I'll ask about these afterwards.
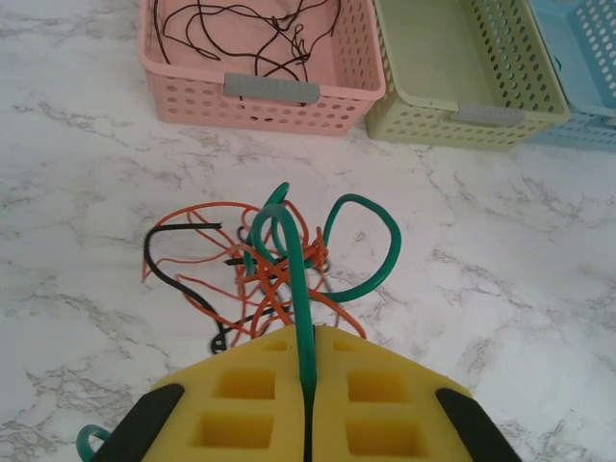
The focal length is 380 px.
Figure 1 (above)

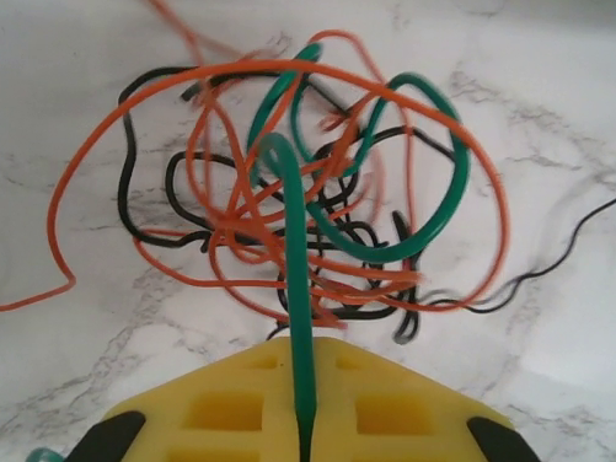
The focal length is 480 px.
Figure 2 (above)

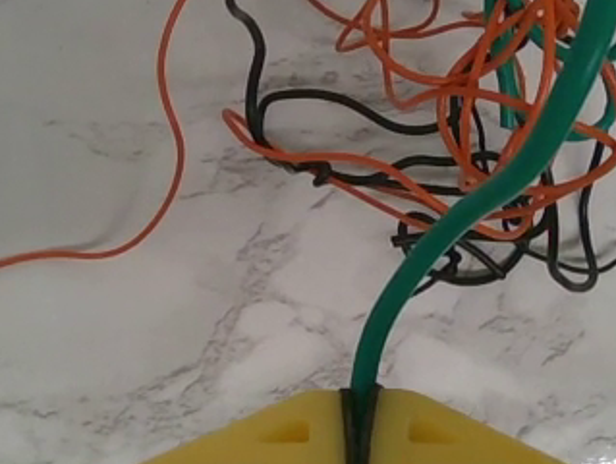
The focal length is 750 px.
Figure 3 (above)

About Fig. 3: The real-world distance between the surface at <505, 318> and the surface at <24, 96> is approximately sixteen centimetres.
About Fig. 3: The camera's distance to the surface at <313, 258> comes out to twenty-three centimetres.
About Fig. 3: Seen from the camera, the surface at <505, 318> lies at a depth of twenty-four centimetres.
